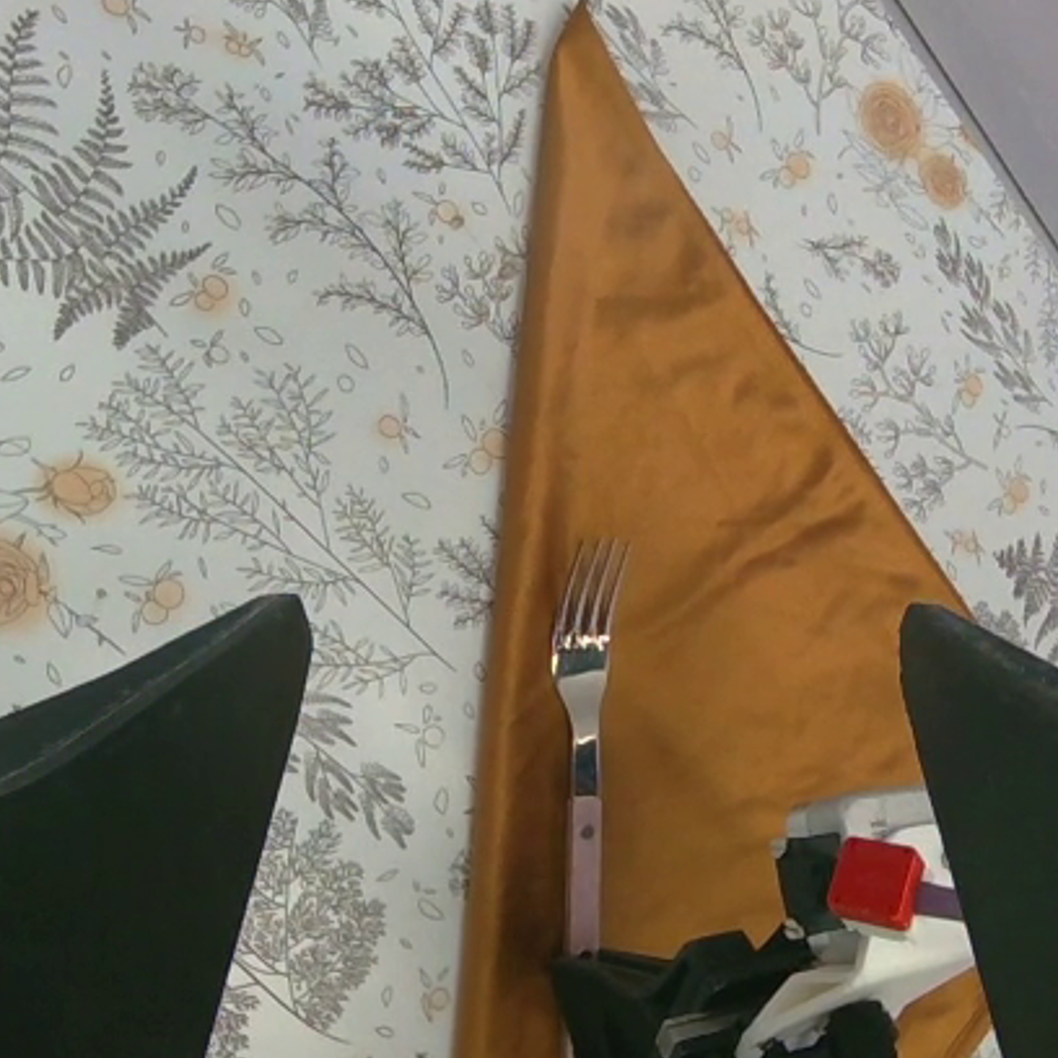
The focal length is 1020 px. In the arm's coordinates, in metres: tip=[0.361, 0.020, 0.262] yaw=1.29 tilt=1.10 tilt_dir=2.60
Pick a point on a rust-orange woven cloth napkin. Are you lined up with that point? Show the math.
Rust-orange woven cloth napkin: pixel (672, 431)
Where the gripper would land if lowered vertically: (304, 649)
Error right in the image ≈ 0.145 m
Error up in the image ≈ 0.093 m
Image right, in the arm's axes = (cos(yaw), sin(yaw)) = (cos(1.29), sin(1.29)) = (0.277, 0.961)
Image up, in the arm's axes = (-sin(yaw), cos(yaw)) = (-0.961, 0.277)
Move = error right × image right + error up × image up = 0.145 × (0.277, 0.961) + 0.093 × (-0.961, 0.277) = (-0.049, 0.165) m
Target = tip + move = (0.361, 0.020) + (-0.049, 0.165) = (0.312, 0.185) m
Length of the move = √((-0.049)² + 0.165²) = 0.172 m
Lined up (within 0.02 m)? 0.172 ≥ 0.02, so no
